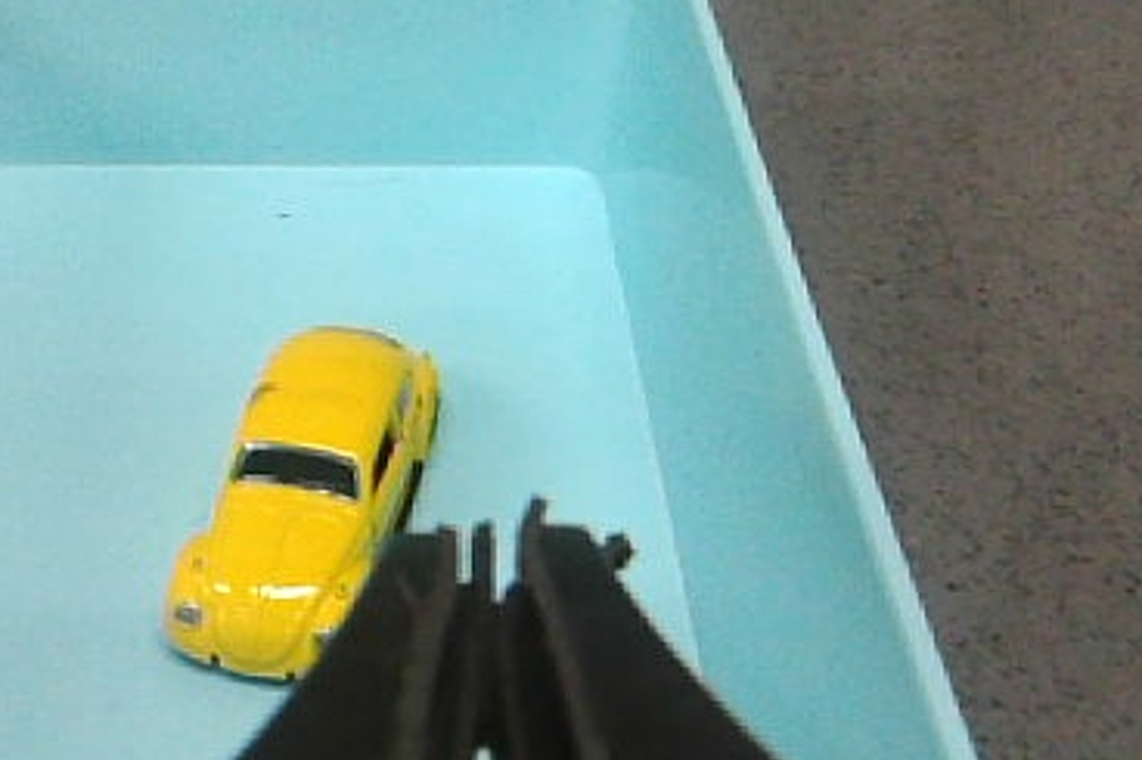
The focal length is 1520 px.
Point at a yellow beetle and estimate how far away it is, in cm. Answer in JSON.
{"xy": [339, 420], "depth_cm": 35.1}
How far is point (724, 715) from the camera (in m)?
0.09
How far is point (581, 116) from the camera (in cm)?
48.5
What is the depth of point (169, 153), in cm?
48.4
